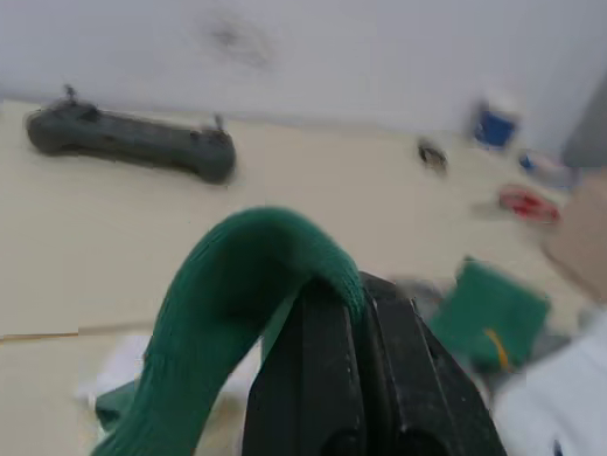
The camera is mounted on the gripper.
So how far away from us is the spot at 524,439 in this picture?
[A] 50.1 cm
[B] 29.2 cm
B

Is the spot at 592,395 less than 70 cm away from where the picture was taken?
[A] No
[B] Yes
B

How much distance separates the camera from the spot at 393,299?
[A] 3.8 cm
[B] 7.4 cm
B

